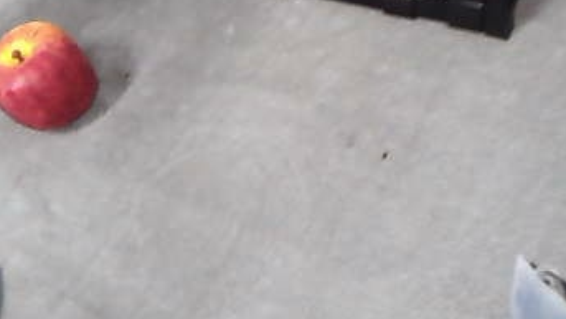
- What's the z-distance of the apple from the camera?
A: 504 millimetres B: 2731 millimetres C: 885 millimetres D: 1555 millimetres
- A: 504 millimetres
- How much jaw opening does the apple require?
A: 76 millimetres B: 35 millimetres C: 16 millimetres
- A: 76 millimetres
